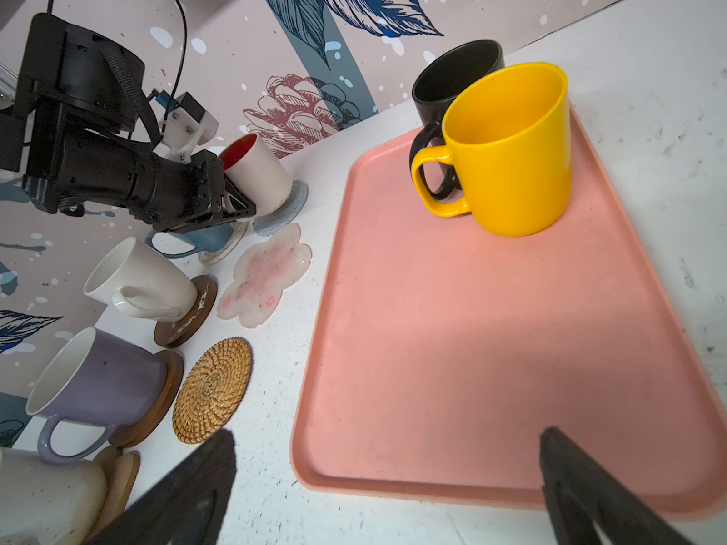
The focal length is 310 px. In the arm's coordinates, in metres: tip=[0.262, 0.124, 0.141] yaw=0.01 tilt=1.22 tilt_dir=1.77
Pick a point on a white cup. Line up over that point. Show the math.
White cup: pixel (141, 283)
Going straight down, the gripper lands at: (483, 490)
Error right in the image ~ -0.352 m
Error up in the image ~ 0.213 m
Image right, in the arm's axes = (cos(yaw), sin(yaw)) = (cos(0.01), sin(0.01)) = (1.000, 0.010)
Image up, in the arm's axes = (-sin(yaw), cos(yaw)) = (-0.010, 1.000)
Move = error right * image right + error up * image up = -0.352 * (1.000, 0.010) + 0.213 * (-0.010, 1.000) = (-0.354, 0.209) m
New position = tip + move = (0.262, 0.124) + (-0.354, 0.209) = (-0.092, 0.333) m
Distance to move = sqrt((-0.354)**2 + 0.209**2) = 0.411 m
Lined up before the move (within 0.02 m)? 0.411 >= 0.02, so no
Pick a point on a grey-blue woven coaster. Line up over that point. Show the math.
Grey-blue woven coaster: pixel (290, 210)
Going straight down, the gripper lands at: (483, 490)
Error right in the image ~ -0.219 m
Error up in the image ~ 0.348 m
Image right, in the arm's axes = (cos(yaw), sin(yaw)) = (cos(0.01), sin(0.01)) = (1.000, 0.010)
Image up, in the arm's axes = (-sin(yaw), cos(yaw)) = (-0.010, 1.000)
Move = error right * image right + error up * image up = -0.219 * (1.000, 0.010) + 0.348 * (-0.010, 1.000) = (-0.222, 0.346) m
New position = tip + move = (0.262, 0.124) + (-0.222, 0.346) = (0.040, 0.470) m
Distance to move = sqrt((-0.222)**2 + 0.346**2) = 0.411 m
Lined up before the move (within 0.02 m)? 0.411 >= 0.02, so no
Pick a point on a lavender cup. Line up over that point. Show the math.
Lavender cup: pixel (94, 377)
Going straight down, the gripper lands at: (483, 490)
Error right in the image ~ -0.354 m
Error up in the image ~ 0.105 m
Image right, in the arm's axes = (cos(yaw), sin(yaw)) = (cos(0.01), sin(0.01)) = (1.000, 0.010)
Image up, in the arm's axes = (-sin(yaw), cos(yaw)) = (-0.010, 1.000)
Move = error right * image right + error up * image up = -0.354 * (1.000, 0.010) + 0.105 * (-0.010, 1.000) = (-0.355, 0.101) m
New position = tip + move = (0.262, 0.124) + (-0.355, 0.101) = (-0.093, 0.225) m
Distance to move = sqrt((-0.355)**2 + 0.101**2) = 0.369 m
Lined up before the move (within 0.02 m)? 0.369 >= 0.02, so no
